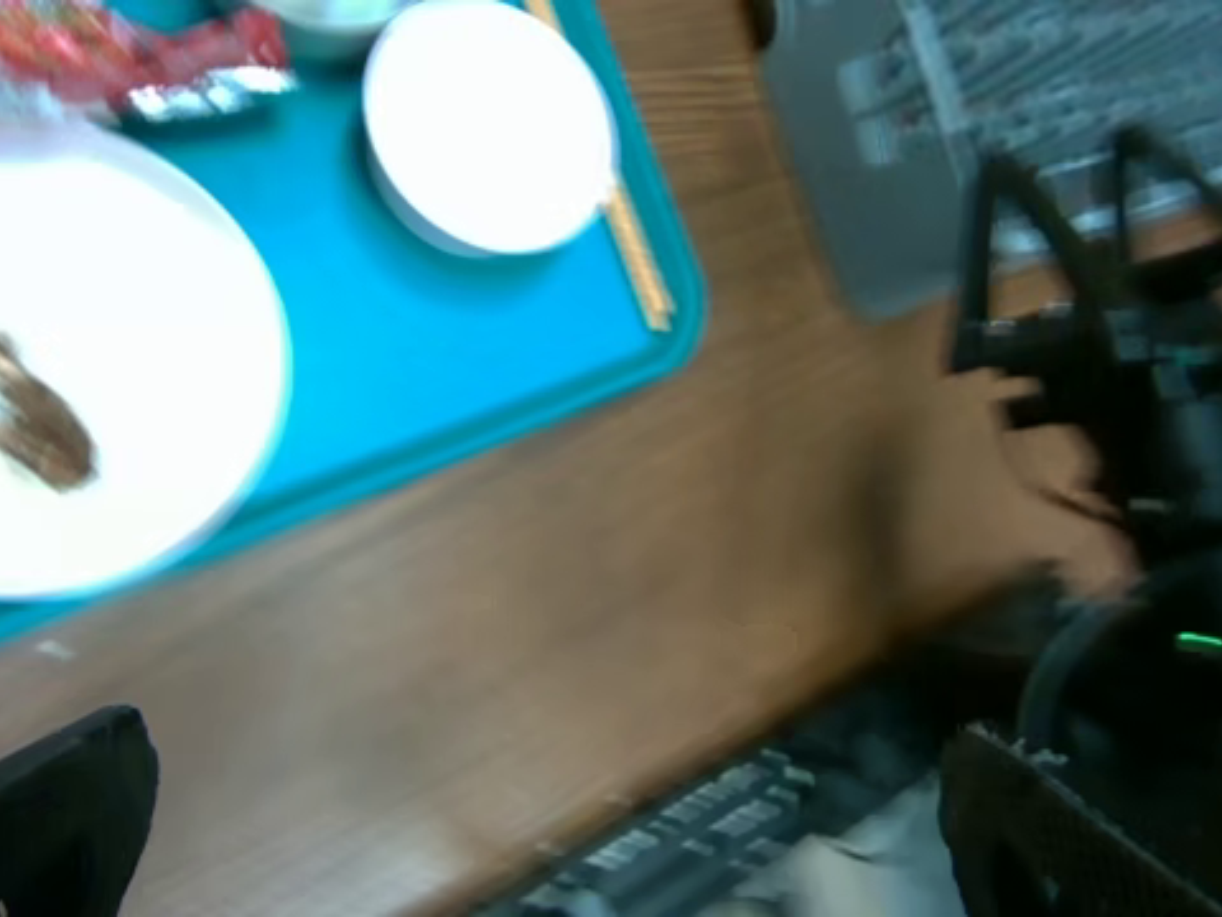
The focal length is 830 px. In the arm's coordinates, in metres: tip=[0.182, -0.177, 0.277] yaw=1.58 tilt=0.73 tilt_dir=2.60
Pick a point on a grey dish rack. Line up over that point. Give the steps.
Grey dish rack: at (915, 85)
Going straight down, the gripper lands at: (261, 626)
Error right in the picture ≈ 0.293 m
Error up in the picture ≈ 0.277 m
Picture right, in the arm's axes = (cos(yaw), sin(yaw)) = (cos(1.58), sin(1.58)) = (-0.009, 1.000)
Picture up, in the arm's axes = (-sin(yaw), cos(yaw)) = (-1.000, -0.009)
Move = error right × picture right + error up × picture up = 0.293 × (-0.009, 1.000) + 0.277 × (-1.000, -0.009) = (-0.280, 0.291) m
New position = tip + move = (0.182, -0.177) + (-0.280, 0.291) = (-0.098, 0.114) m
Length of the move = √((-0.280)² + 0.291²) = 0.404 m
Lined up already (within 0.02 m)? 0.404 ≥ 0.02, so no
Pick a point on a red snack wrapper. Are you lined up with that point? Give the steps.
Red snack wrapper: at (16, 54)
Going straight down, the gripper lands at: (261, 626)
Error right in the picture ≈ -0.107 m
Error up in the picture ≈ 0.215 m
Picture right, in the arm's axes = (cos(yaw), sin(yaw)) = (cos(1.58), sin(1.58)) = (-0.009, 1.000)
Picture up, in the arm's axes = (-sin(yaw), cos(yaw)) = (-1.000, -0.009)
Move = error right × picture right + error up × picture up = -0.107 × (-0.009, 1.000) + 0.215 × (-1.000, -0.009) = (-0.214, -0.109) m
New position = tip + move = (0.182, -0.177) + (-0.214, -0.109) = (-0.032, -0.286) m
Length of the move = √((-0.214)² + (-0.109)²) = 0.240 m
Lined up (within 0.02 m)? 0.240 ≥ 0.02, so no
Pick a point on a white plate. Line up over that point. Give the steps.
White plate: at (26, 230)
Going straight down, the gripper lands at: (261, 626)
Error right in the picture ≈ -0.101 m
Error up in the picture ≈ 0.155 m
Picture right, in the arm's axes = (cos(yaw), sin(yaw)) = (cos(1.58), sin(1.58)) = (-0.009, 1.000)
Picture up, in the arm's axes = (-sin(yaw), cos(yaw)) = (-1.000, -0.009)
Move = error right × picture right + error up × picture up = -0.101 × (-0.009, 1.000) + 0.155 × (-1.000, -0.009) = (-0.154, -0.102) m
New position = tip + move = (0.182, -0.177) + (-0.154, -0.102) = (0.028, -0.279) m
Length of the move = √((-0.154)² + (-0.102)²) = 0.185 m
Lined up already (within 0.02 m)? 0.185 ≥ 0.02, so no
